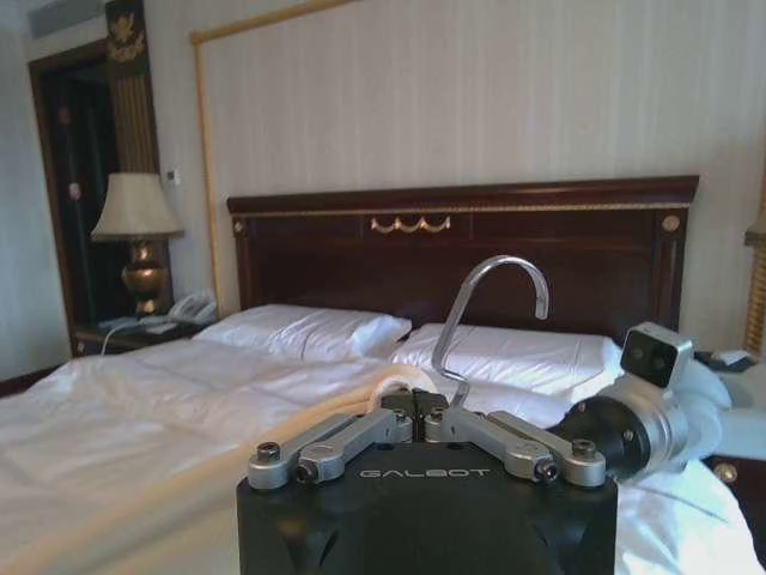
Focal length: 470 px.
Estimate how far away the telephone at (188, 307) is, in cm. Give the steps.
True size ~ 21.0 cm
Endpoints: (172, 307), (216, 307)
Size in the image = 216 - 172 = 44 px
Distance from the camera = focal length * true size / size in the image = 470 * 21.0 / 44 = 224.3 cm
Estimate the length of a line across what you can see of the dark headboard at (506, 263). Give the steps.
True size ~ 188.8 cm
Endpoints: (238, 276), (683, 256)
Size in the image = sqrt((683 - 238)**2 + (276 - 256)**2) = 445 px
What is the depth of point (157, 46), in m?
2.458
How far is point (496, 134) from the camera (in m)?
1.734
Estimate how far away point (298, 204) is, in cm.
212.9
